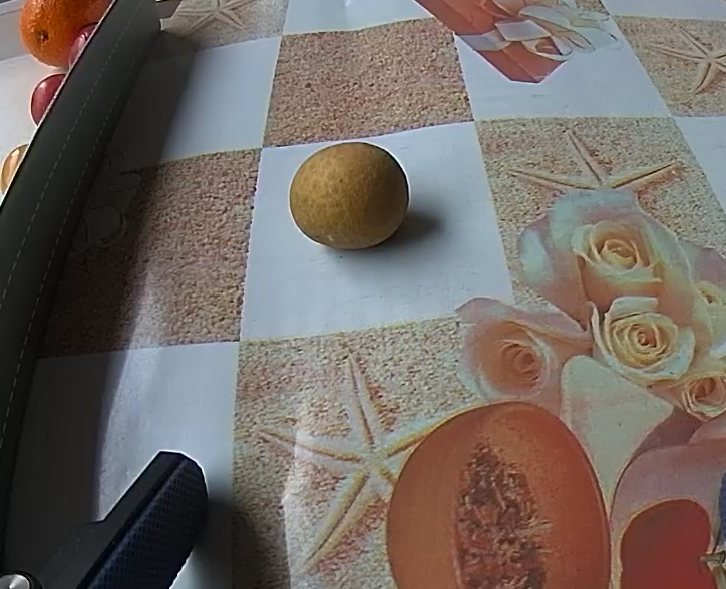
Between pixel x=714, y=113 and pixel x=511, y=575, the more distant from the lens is pixel x=714, y=113.
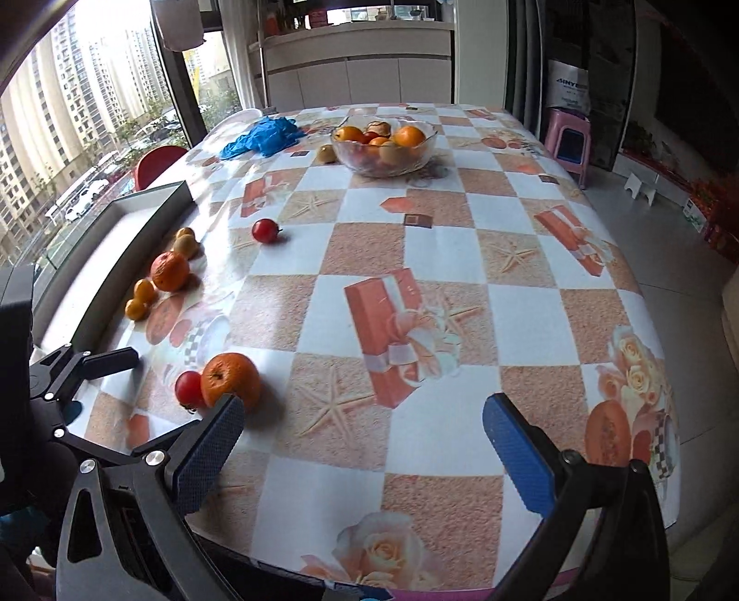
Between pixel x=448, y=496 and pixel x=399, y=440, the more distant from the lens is pixel x=399, y=440.
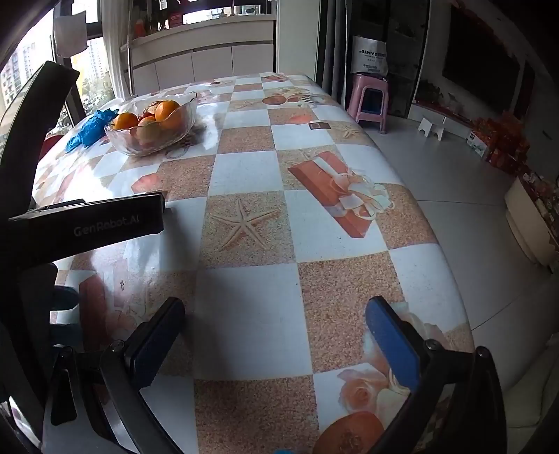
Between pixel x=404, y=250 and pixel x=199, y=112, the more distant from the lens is pixel x=199, y=112.
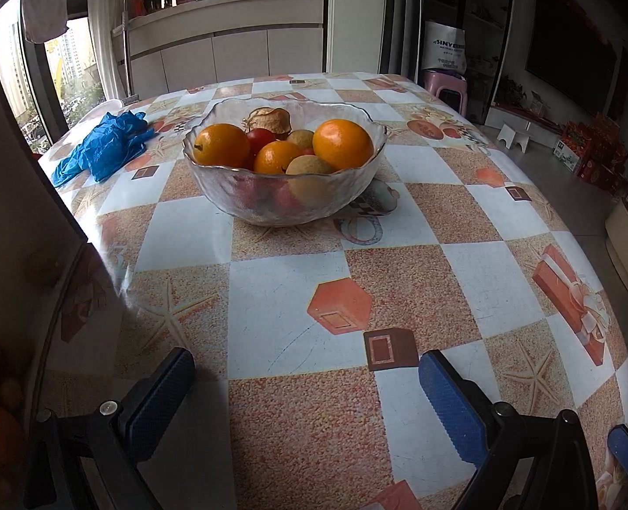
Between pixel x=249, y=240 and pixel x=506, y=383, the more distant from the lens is pixel x=249, y=240.
